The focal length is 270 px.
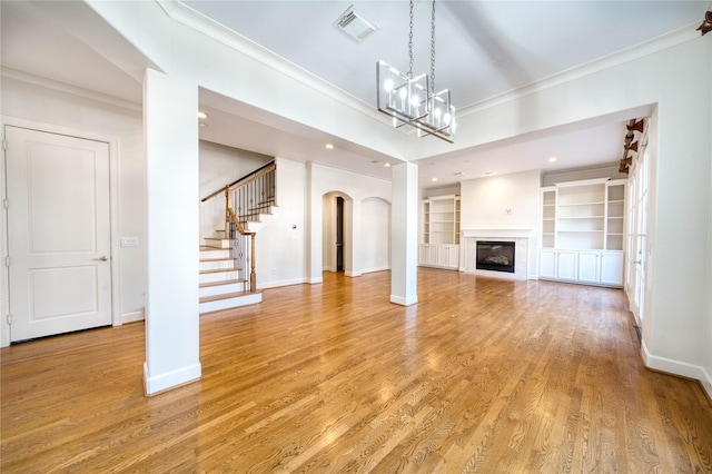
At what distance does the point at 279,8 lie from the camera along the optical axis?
217cm

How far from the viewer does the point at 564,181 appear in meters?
7.20

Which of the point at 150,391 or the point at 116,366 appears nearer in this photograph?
the point at 150,391

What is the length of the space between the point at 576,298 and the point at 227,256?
6.94 m

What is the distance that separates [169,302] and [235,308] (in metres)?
2.41

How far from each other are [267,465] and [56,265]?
368 cm

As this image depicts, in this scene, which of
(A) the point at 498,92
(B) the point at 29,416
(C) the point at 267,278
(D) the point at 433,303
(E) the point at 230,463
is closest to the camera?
(E) the point at 230,463

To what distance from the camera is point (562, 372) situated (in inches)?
97.5

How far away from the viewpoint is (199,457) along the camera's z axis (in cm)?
150

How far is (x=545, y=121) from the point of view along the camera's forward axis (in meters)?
3.09

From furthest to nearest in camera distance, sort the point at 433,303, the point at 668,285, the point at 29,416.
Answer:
the point at 433,303 → the point at 668,285 → the point at 29,416

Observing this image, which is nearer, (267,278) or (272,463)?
(272,463)

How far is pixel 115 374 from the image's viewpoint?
94.2 inches

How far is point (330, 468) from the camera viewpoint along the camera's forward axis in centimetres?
144

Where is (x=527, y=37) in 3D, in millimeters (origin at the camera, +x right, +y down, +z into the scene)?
(1562, -1815, 2418)

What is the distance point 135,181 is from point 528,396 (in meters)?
5.14

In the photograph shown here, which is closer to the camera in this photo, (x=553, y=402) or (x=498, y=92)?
(x=553, y=402)

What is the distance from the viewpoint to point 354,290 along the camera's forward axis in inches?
229

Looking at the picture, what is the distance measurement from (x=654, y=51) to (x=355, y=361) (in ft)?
13.4

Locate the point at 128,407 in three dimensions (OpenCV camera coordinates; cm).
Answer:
(-166, 125, 194)

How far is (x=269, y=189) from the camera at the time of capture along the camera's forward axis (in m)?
6.80

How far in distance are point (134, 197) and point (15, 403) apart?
8.34ft

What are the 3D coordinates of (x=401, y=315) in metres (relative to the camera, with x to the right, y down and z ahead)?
(0.69, 1.21, 4.10)
